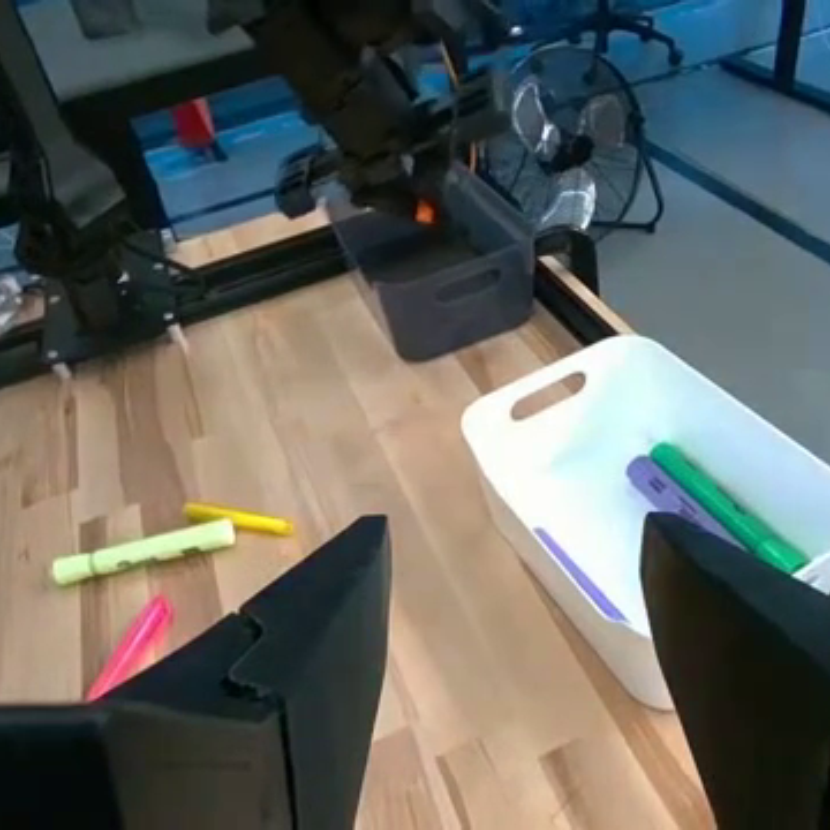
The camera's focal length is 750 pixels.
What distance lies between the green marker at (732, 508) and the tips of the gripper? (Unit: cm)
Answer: Around 36.3 centimeters.
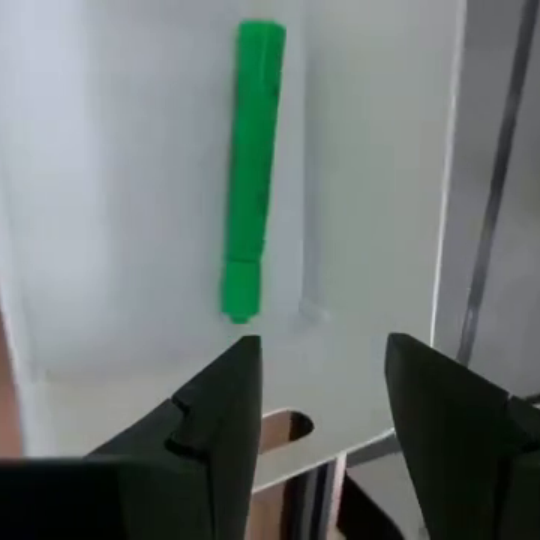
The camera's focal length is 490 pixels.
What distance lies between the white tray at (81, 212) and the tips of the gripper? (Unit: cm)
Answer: Around 12.0 centimeters.
